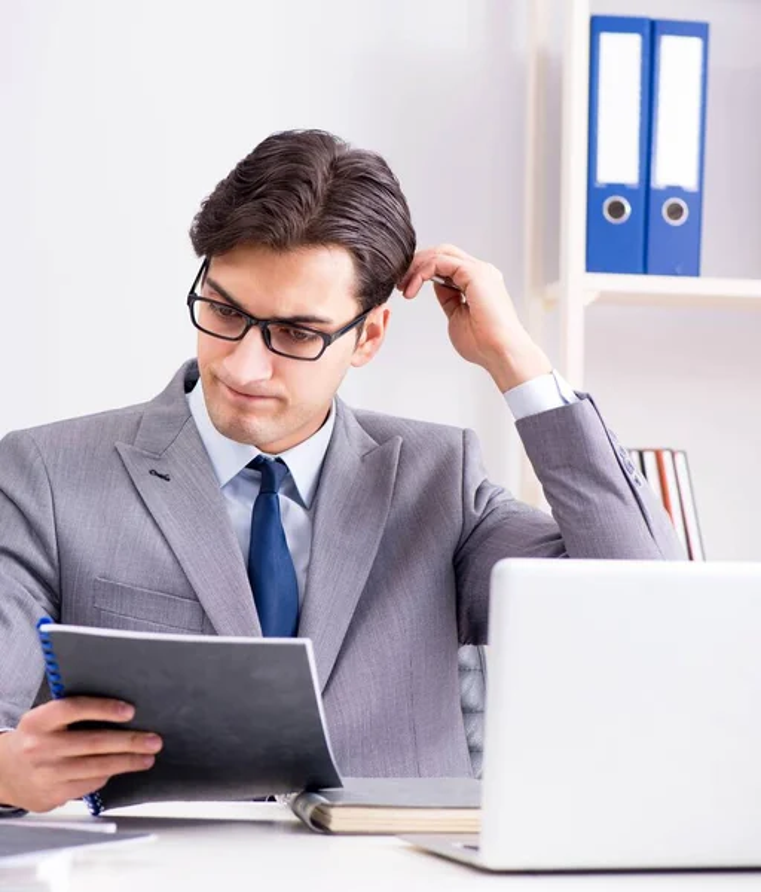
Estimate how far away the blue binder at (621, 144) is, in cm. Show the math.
Endpoints: (621, 17), (615, 273)
True size: about 30.3 cm
Size in the image = sqrt((621 - 615)^2 + (273 - 17)^2) = 256 px
Focal length: about 2460 px
Depth = focal length * true size / size in the image = 2460 * 30.3 / 256 = 291.2 cm
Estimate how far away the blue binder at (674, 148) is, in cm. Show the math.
Endpoints: (682, 22), (672, 276)
True size: about 30.2 cm
Size in the image = sqrt((682 - 672)^2 + (276 - 22)^2) = 254 px
Depth = focal length * true size / size in the image = 2460 * 30.2 / 254 = 292.5 cm
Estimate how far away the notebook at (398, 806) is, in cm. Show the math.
Endpoints: (290, 806), (480, 806)
True size: about 15.5 cm
Size in the image = 480 - 290 = 190 px
Depth = focal length * true size / size in the image = 2460 * 15.5 / 190 = 200.7 cm
